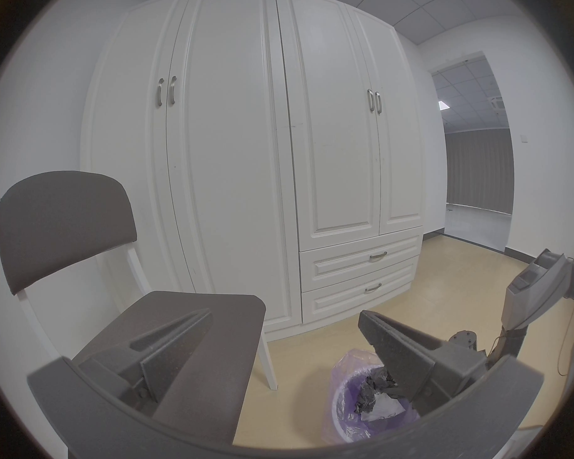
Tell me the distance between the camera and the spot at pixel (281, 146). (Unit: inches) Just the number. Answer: 19.3
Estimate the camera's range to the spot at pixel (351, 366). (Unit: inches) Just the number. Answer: 12.8
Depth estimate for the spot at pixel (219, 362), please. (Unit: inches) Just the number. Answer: 7.4
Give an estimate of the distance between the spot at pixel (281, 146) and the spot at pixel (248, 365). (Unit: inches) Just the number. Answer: 22.1
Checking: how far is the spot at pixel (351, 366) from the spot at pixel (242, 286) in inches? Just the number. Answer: 17.1
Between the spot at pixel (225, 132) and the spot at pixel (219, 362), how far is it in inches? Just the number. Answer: 22.2
